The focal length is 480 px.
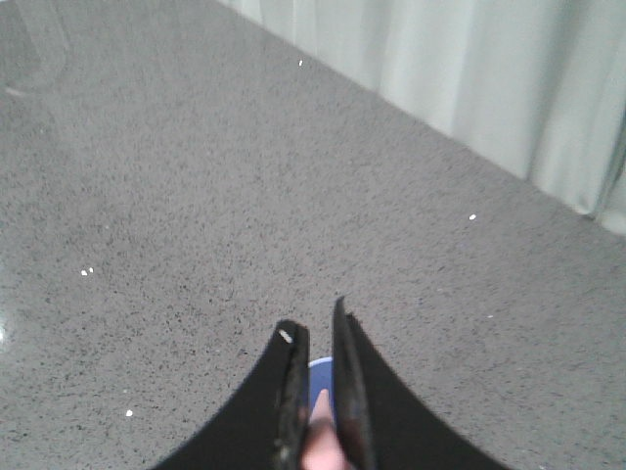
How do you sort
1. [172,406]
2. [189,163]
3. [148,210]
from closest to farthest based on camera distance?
[172,406]
[148,210]
[189,163]

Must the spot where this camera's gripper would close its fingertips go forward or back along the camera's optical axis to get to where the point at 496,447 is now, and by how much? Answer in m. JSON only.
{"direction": "forward", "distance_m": 0.272}

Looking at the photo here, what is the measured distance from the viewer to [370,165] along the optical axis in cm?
61.2

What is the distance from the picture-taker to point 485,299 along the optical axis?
0.484 metres

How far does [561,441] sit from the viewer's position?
394 millimetres

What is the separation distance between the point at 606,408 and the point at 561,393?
0.037 metres

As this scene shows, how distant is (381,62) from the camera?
0.678 m

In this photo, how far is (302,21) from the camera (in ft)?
2.483

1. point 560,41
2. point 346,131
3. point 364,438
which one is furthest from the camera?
point 346,131

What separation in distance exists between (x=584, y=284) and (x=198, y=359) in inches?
15.46

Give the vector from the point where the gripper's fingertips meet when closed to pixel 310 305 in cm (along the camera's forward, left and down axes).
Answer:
(35.4, 0.2, 4.8)

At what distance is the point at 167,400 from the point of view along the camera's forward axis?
0.405 m

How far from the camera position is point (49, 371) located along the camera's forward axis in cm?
41.9

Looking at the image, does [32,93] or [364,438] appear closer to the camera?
[364,438]

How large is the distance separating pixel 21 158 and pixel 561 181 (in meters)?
0.650

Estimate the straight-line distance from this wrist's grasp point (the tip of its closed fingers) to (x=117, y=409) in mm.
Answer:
347

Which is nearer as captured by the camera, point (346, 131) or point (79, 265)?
point (79, 265)

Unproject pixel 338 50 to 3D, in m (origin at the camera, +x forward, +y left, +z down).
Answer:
(0.731, -0.044, -0.262)

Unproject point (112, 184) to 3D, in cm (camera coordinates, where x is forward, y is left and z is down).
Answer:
(57.2, 23.3, -4.6)

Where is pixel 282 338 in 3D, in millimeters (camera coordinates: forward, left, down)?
(100, 6, 24)

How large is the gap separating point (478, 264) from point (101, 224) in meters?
0.410

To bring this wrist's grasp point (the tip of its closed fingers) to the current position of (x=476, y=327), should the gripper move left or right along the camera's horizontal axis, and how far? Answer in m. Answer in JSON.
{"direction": "right", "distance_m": 0.156}

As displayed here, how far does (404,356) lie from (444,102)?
0.352m

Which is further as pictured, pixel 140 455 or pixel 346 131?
pixel 346 131

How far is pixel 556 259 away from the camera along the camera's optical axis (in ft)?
1.705

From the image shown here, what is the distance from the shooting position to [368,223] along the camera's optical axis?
54.6cm

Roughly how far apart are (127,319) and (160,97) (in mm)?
365
